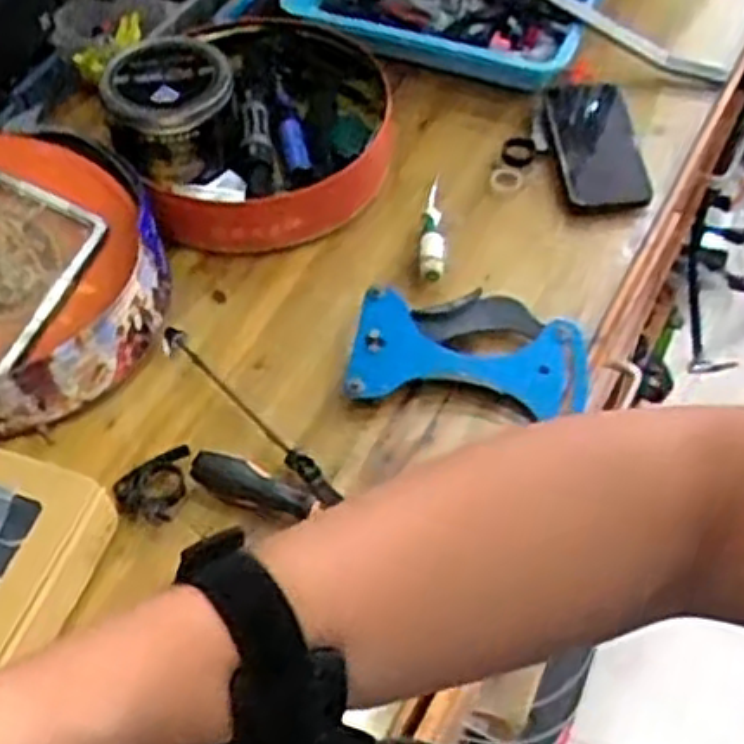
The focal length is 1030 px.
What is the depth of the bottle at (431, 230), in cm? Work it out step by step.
Endpoints: (433, 181), (432, 282)
True size ≈ 9.5 cm
Size in the image = sqrt((433 - 432)^2 + (282 - 181)^2) = 101 px
Distance from the camera = focal length * true size / size in the image = 1030 * 9.5 / 101 = 96.9 cm
